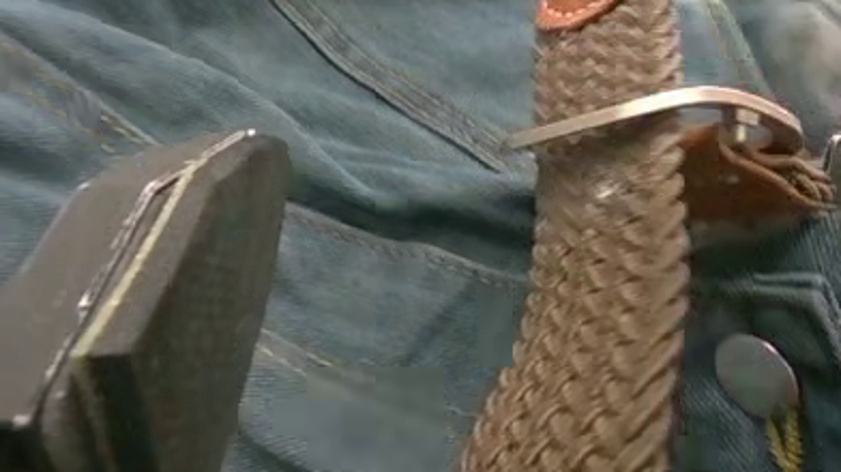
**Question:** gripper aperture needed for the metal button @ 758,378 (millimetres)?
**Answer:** 17

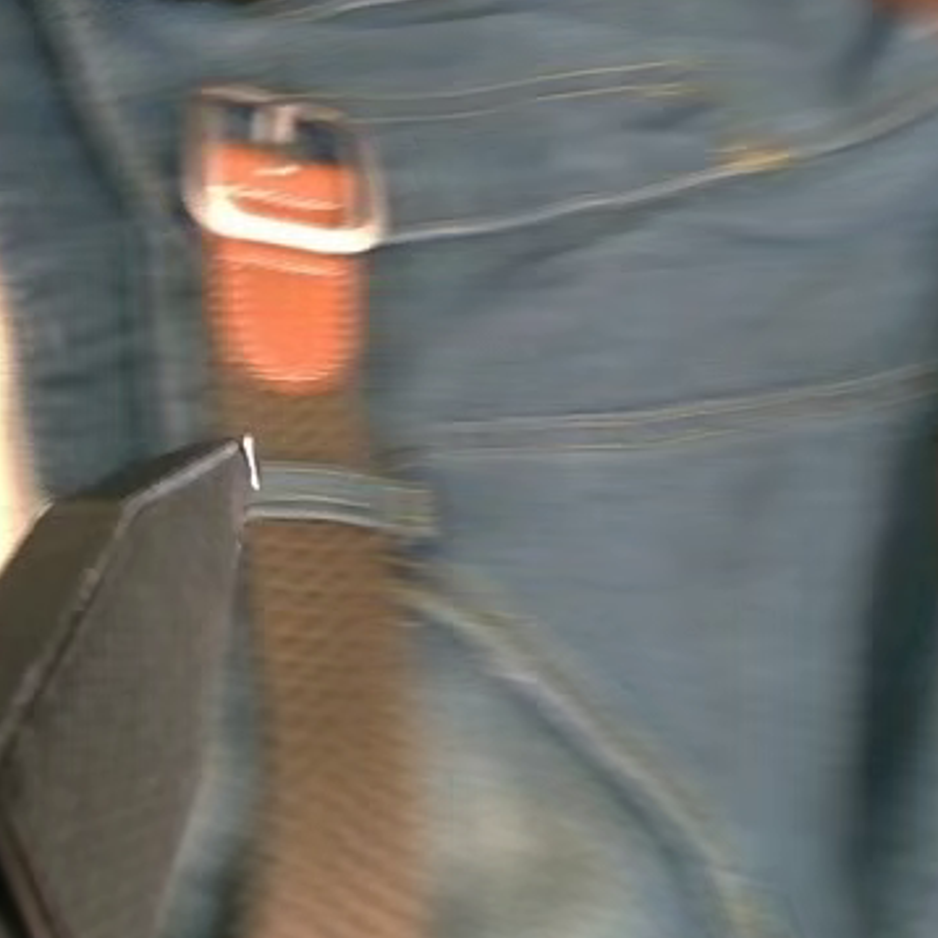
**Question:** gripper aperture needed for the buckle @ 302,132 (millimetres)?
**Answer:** 45

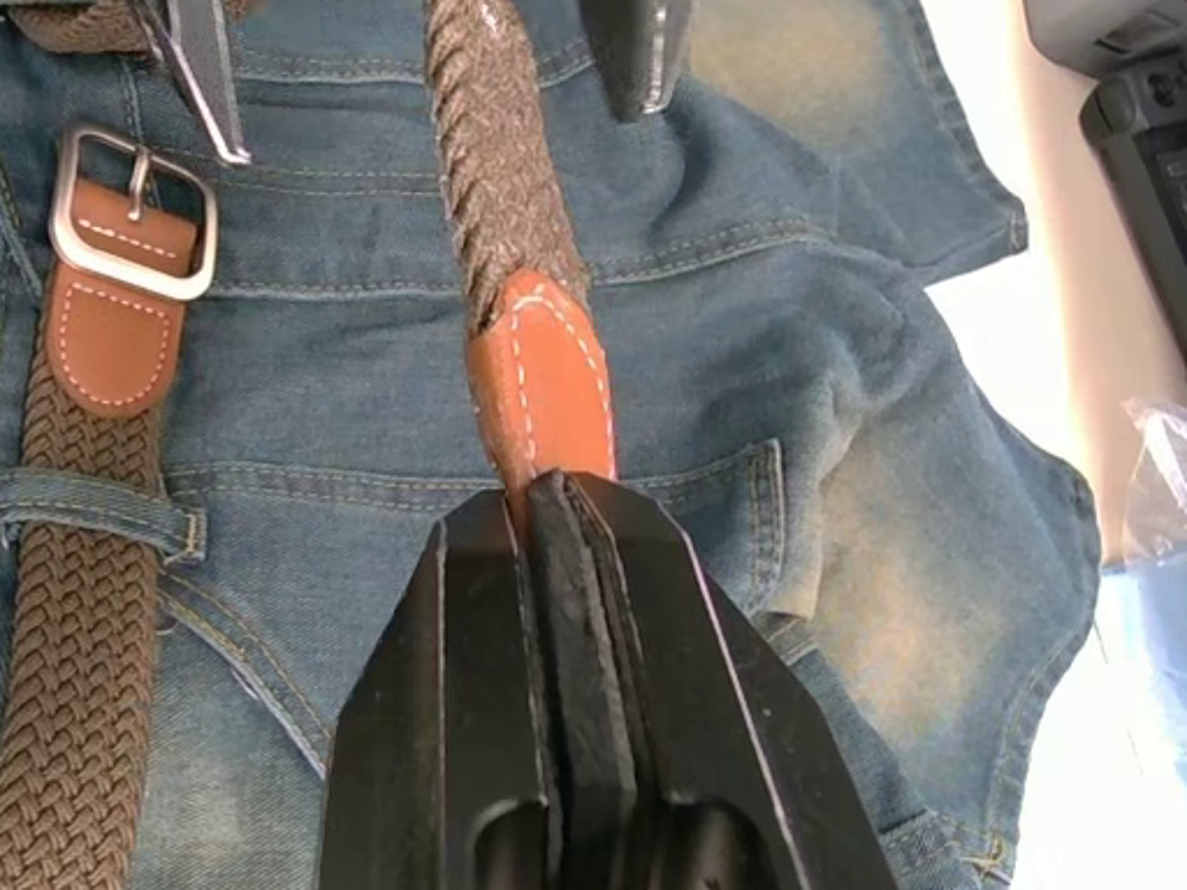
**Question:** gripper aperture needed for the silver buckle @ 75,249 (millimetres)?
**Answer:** 41

